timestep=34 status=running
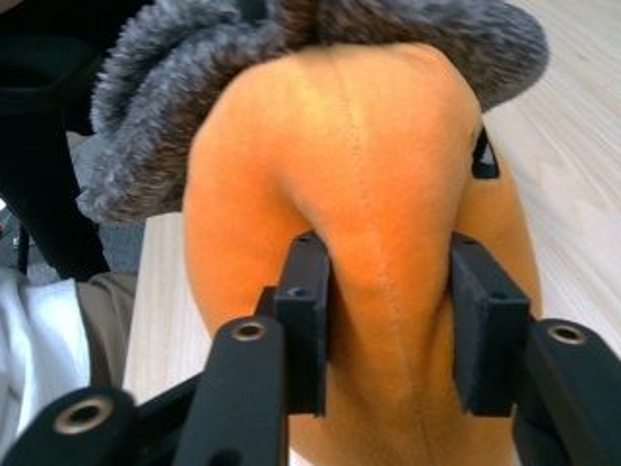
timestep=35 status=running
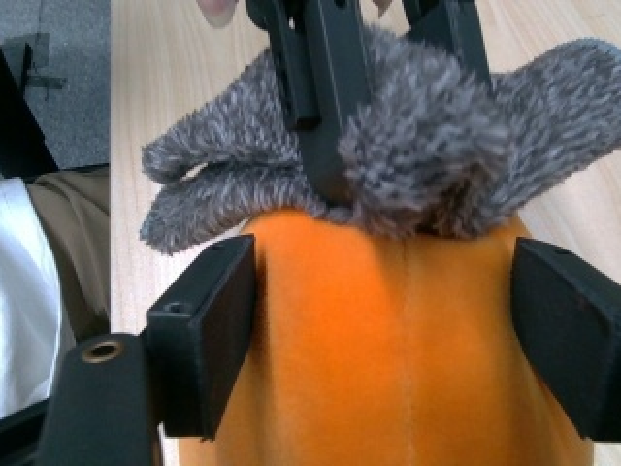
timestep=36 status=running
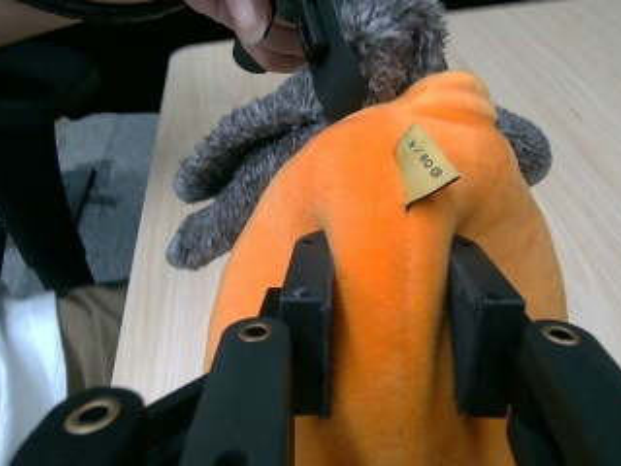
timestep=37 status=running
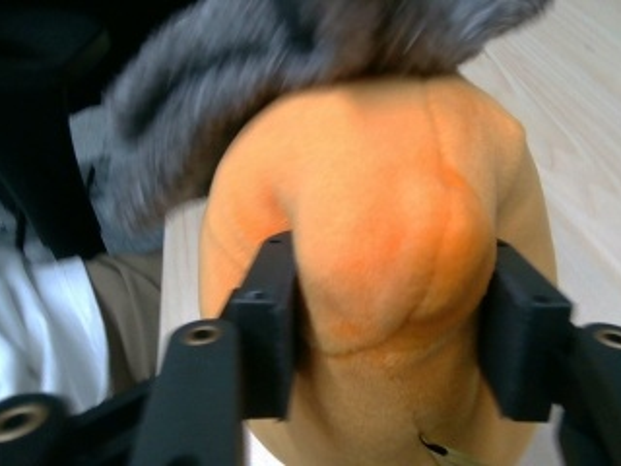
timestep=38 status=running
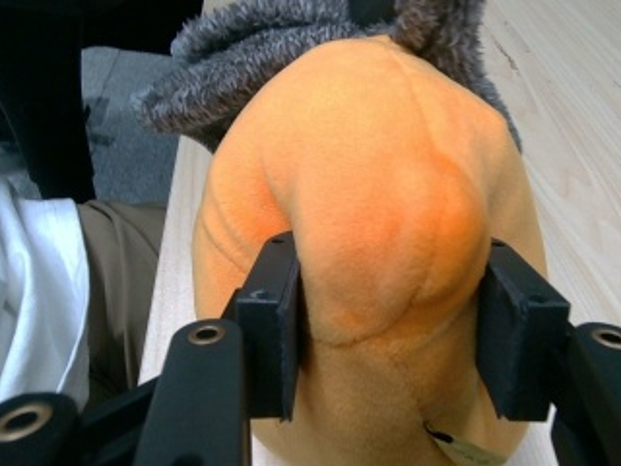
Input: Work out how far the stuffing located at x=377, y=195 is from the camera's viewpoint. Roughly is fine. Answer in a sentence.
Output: From the lens, the stuffing located at x=377, y=195 is about 75 millimetres away.
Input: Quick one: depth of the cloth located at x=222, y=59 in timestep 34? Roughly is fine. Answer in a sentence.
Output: The estimated depth of the cloth located at x=222, y=59 in timestep 34 from the camera is 117 millimetres.
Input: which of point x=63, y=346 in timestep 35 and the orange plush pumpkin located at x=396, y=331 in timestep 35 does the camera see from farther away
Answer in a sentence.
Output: Seen from the camera, of point x=63, y=346 in timestep 35 and the orange plush pumpkin located at x=396, y=331 in timestep 35 the further one is point x=63, y=346 in timestep 35.
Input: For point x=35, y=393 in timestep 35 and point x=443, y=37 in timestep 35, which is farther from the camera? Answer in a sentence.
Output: Comparing point x=443, y=37 in timestep 35 and point x=35, y=393 in timestep 35, the more distant object is point x=35, y=393 in timestep 35.
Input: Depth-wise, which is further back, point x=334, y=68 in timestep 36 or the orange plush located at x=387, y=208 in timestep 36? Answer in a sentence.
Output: Seen from the camera, of point x=334, y=68 in timestep 36 and the orange plush located at x=387, y=208 in timestep 36 the further one is point x=334, y=68 in timestep 36.
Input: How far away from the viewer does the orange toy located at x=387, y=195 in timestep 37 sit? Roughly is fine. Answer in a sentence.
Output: The estimated depth of the orange toy located at x=387, y=195 in timestep 37 from the camera is 73 millimetres.
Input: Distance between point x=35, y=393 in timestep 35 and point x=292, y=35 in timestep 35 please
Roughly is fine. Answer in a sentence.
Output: Taking depth into account, point x=35, y=393 in timestep 35 and point x=292, y=35 in timestep 35 are 276 millimetres apart.
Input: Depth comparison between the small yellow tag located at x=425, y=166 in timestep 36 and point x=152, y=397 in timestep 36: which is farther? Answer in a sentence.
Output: Checking the small yellow tag located at x=425, y=166 in timestep 36 against point x=152, y=397 in timestep 36, the farther from the camera turns out to be point x=152, y=397 in timestep 36.
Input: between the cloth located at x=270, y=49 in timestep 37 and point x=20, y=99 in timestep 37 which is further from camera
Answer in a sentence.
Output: Of the pair the cloth located at x=270, y=49 in timestep 37 and point x=20, y=99 in timestep 37, the one farther out is point x=20, y=99 in timestep 37.
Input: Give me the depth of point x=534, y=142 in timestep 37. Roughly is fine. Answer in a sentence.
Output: Looking through the camera, point x=534, y=142 in timestep 37 is about 265 millimetres away.
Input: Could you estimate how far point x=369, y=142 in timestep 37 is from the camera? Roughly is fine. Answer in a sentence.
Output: From the lens, point x=369, y=142 in timestep 37 is about 78 millimetres away.
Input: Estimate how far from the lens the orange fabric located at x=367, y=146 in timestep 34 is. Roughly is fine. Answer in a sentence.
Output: The depth of the orange fabric located at x=367, y=146 in timestep 34 is 101 millimetres.
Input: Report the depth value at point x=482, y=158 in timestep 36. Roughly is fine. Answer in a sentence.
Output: The estimated depth of point x=482, y=158 in timestep 36 from the camera is 88 millimetres.
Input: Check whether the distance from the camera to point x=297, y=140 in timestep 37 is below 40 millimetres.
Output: no
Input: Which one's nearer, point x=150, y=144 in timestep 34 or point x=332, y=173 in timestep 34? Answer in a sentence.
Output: The nearer to the camera, of point x=150, y=144 in timestep 34 and point x=332, y=173 in timestep 34, is point x=332, y=173 in timestep 34.
